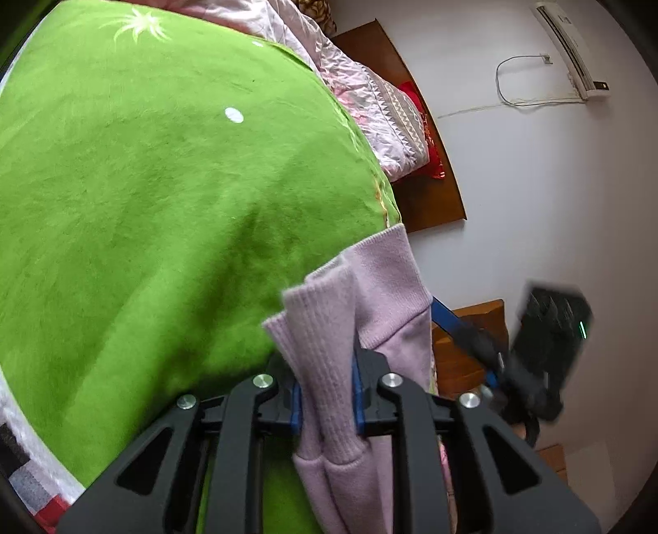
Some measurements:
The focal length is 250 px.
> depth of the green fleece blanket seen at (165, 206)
7.5 centimetres
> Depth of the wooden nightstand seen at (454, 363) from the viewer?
157.4 centimetres
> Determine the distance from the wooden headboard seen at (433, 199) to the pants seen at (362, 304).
151.9 centimetres
